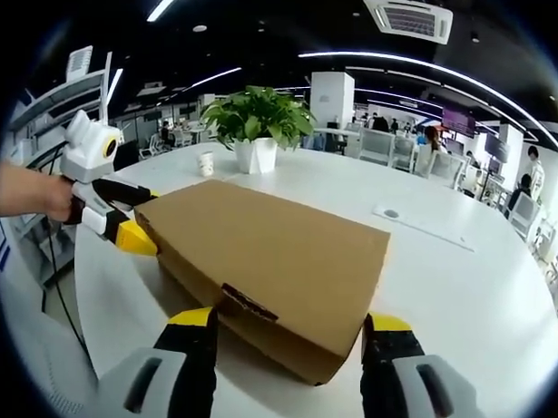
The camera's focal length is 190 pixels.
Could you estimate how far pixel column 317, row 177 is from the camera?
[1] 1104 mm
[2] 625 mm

[2]

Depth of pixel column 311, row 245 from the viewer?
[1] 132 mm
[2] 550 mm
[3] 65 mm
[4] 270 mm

[1]

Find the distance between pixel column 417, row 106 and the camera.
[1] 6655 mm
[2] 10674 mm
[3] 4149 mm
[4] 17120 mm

[3]

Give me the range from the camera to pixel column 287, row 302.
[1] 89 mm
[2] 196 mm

[1]

